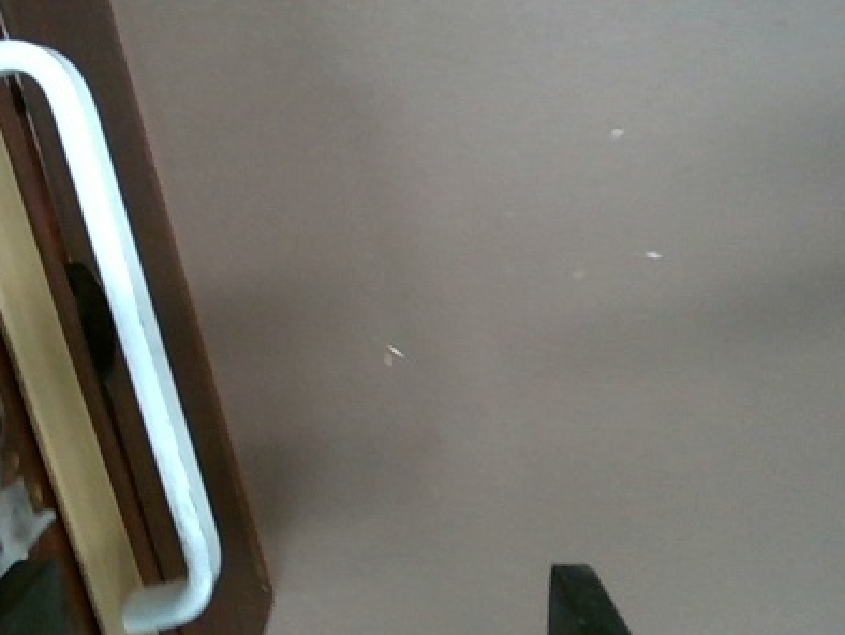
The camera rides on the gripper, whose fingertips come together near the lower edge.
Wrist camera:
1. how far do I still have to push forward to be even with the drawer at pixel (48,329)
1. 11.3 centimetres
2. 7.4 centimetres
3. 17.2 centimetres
2.
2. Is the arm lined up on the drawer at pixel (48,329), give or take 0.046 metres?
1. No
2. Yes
1.
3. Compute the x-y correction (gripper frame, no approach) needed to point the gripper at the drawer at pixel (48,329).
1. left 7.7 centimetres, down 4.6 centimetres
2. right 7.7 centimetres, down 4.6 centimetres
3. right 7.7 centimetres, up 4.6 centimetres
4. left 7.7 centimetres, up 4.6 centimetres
4.
